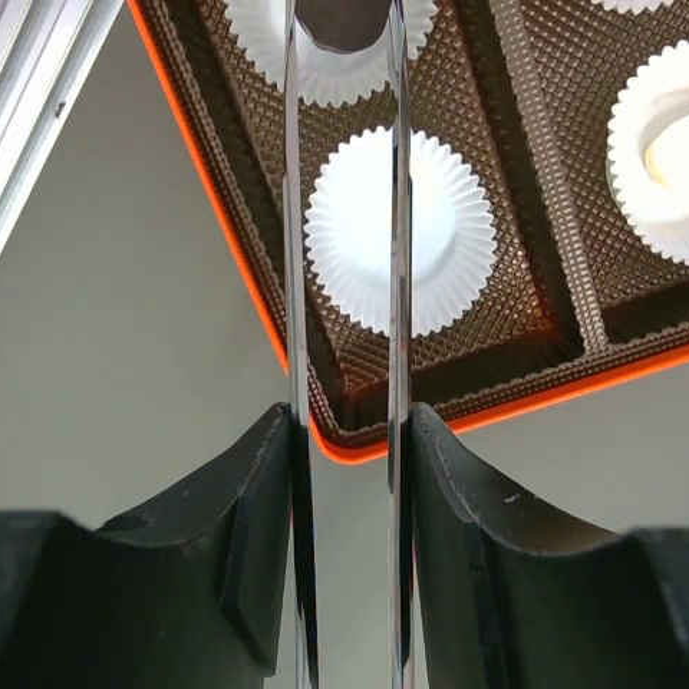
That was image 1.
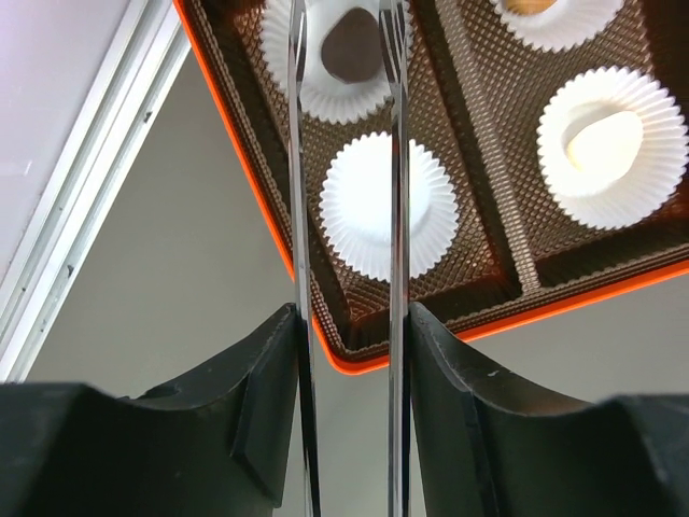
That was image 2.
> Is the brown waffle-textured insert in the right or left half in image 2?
Right.
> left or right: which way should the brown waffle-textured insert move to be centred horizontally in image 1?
Left.
